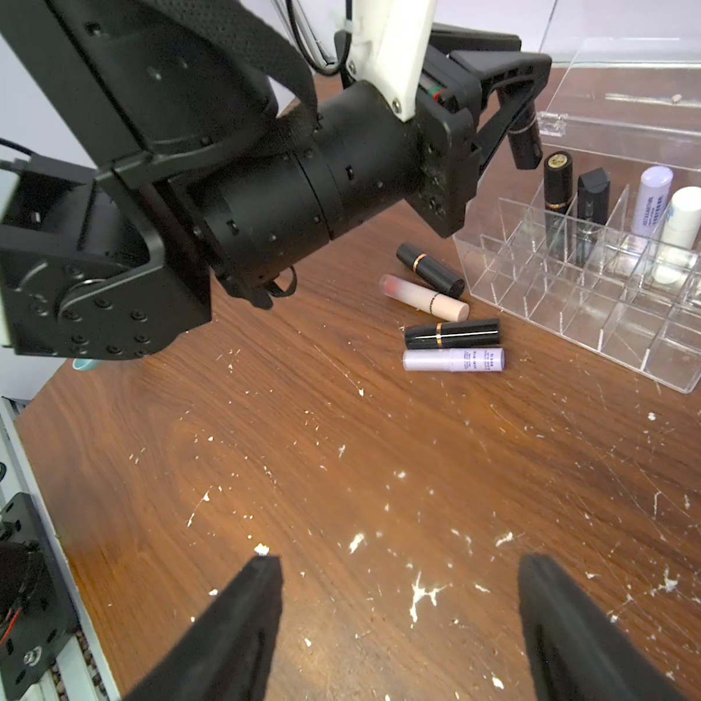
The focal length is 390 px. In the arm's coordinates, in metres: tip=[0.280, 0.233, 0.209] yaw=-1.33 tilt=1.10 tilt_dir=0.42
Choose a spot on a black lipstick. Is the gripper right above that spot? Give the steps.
Black lipstick: pixel (524, 149)
Going straight down, the gripper lands at: (489, 618)
Offset right in the image ≈ 0.077 m
Offset up in the image ≈ 0.252 m
Image right, in the arm's axes = (cos(yaw), sin(yaw)) = (cos(-1.33), sin(-1.33)) = (0.238, -0.971)
Image up, in the arm's axes = (-sin(yaw), cos(yaw)) = (0.971, 0.238)
Move = offset right × image right + offset up × image up = 0.077 × (0.238, -0.971) + 0.252 × (0.971, 0.238) = (0.263, -0.015) m
Goal = tip + move = (0.280, 0.233) + (0.263, -0.015) = (0.543, 0.218) m
Distance to move = √(0.263² + (-0.015)²) = 0.263 m
Lined up (within 0.02 m)? 0.263 ≥ 0.02, so no
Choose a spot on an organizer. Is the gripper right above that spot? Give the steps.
Organizer: pixel (608, 349)
Going straight down, the gripper lands at: (489, 618)
Offset right in the image ≈ 0.111 m
Offset up in the image ≈ 0.154 m
Image right, in the arm's axes = (cos(yaw), sin(yaw)) = (cos(-1.33), sin(-1.33)) = (0.238, -0.971)
Image up, in the arm's axes = (-sin(yaw), cos(yaw)) = (0.971, 0.238)
Move = offset right × image right + offset up × image up = 0.111 × (0.238, -0.971) + 0.154 × (0.971, 0.238) = (0.176, -0.071) m
Goal = tip + move = (0.280, 0.233) + (0.176, -0.071) = (0.456, 0.162) m
Distance to move = √(0.176² + (-0.071)²) = 0.190 m
Lined up (within 0.02 m)? 0.190 ≥ 0.02, so no
